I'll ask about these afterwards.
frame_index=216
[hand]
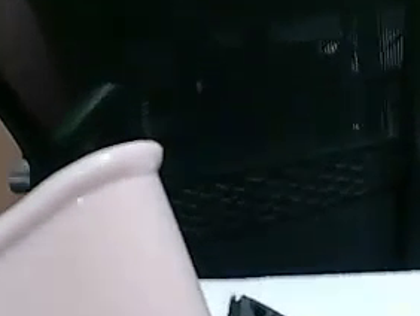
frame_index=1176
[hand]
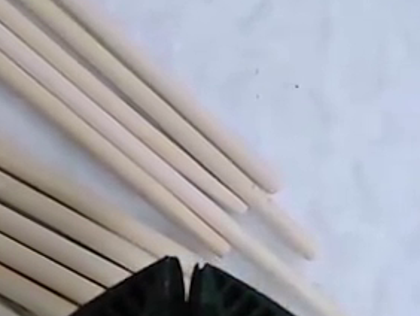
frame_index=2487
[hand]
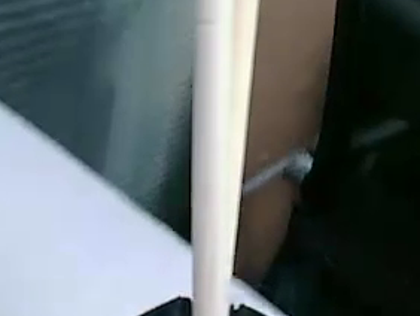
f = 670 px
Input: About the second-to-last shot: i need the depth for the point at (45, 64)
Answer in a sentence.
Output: The camera sees the point at (45, 64) at a depth of 177 mm.
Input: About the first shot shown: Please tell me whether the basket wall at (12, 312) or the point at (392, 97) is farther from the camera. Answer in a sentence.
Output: As for the basket wall at (12, 312) and the point at (392, 97), the farther away is the point at (392, 97).
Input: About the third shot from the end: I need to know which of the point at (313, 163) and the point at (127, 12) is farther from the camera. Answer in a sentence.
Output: Of the point at (313, 163) and the point at (127, 12), the more remote from the camera is the point at (313, 163).
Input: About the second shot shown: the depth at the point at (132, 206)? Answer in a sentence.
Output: The point at (132, 206) lies at roughly 173 mm from the camera.
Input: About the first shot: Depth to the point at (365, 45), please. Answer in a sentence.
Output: The camera sees the point at (365, 45) at a depth of 509 mm.
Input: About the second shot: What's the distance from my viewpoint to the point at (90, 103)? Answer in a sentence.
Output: The camera's distance to the point at (90, 103) comes out to 176 mm.
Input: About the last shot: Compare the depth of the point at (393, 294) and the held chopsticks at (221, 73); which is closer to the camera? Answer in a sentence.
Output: Measured from the camera, the closer of the point at (393, 294) and the held chopsticks at (221, 73) is the held chopsticks at (221, 73).
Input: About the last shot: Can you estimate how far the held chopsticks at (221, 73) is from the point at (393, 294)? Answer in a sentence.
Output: Going straight from the point at (393, 294) to the held chopsticks at (221, 73) covers 664 mm.
